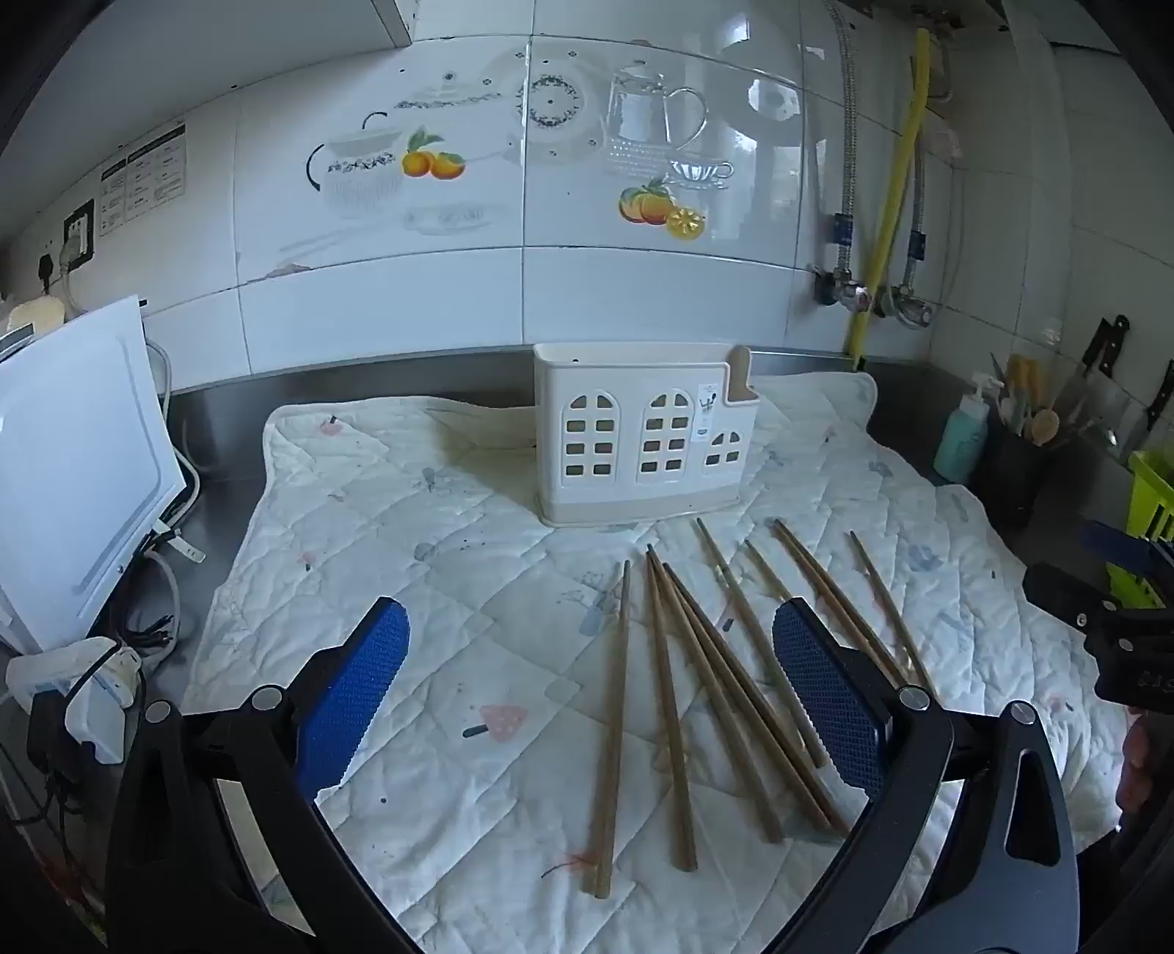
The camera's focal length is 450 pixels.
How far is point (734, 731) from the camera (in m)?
0.216
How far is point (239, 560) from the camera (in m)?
0.308
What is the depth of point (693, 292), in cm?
48.1
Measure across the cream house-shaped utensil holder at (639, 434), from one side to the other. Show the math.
Actual size ~ 15.6 cm
Opposite edges: (645, 342), (648, 520)
Apparent size = sqrt((648 - 645)**2 + (520 - 342)**2) = 178 px
